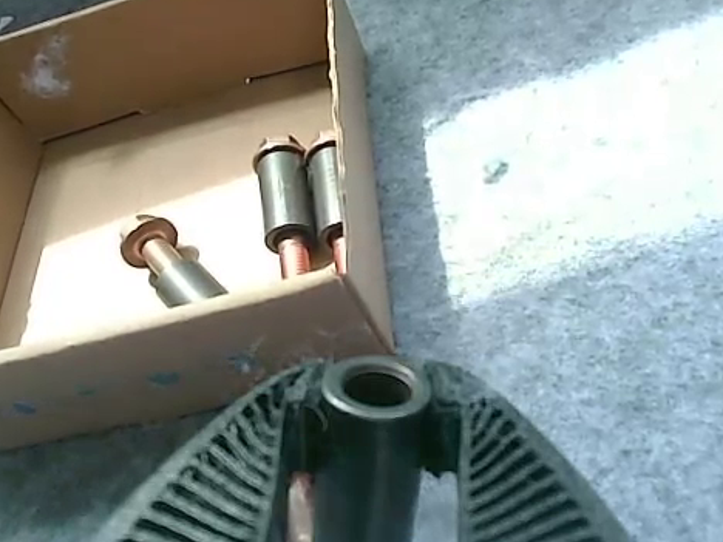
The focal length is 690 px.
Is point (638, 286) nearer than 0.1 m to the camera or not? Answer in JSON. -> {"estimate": false}
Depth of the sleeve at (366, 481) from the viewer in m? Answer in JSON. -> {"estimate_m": 0.12}
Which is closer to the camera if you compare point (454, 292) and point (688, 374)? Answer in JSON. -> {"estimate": "point (688, 374)"}
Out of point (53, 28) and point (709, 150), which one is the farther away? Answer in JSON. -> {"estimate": "point (53, 28)"}
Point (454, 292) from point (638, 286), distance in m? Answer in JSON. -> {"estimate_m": 0.06}
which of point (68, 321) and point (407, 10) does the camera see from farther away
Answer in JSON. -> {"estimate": "point (407, 10)"}
